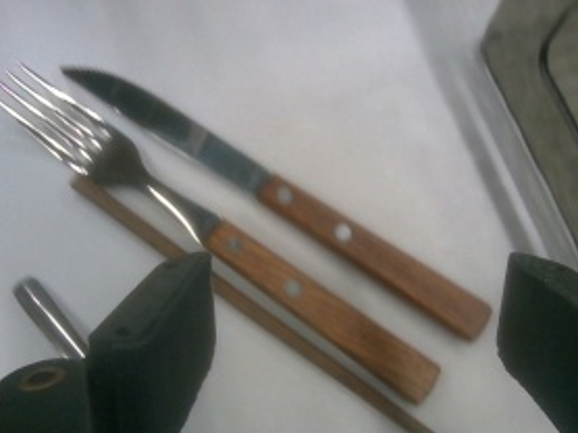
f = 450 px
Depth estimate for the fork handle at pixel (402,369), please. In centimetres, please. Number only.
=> 15.9
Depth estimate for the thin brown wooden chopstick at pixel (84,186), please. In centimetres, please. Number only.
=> 18.5
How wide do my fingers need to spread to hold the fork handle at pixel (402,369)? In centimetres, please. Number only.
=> 1.4
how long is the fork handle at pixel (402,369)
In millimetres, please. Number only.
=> 97
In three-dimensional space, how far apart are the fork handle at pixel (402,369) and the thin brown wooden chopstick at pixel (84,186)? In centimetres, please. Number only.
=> 14.5
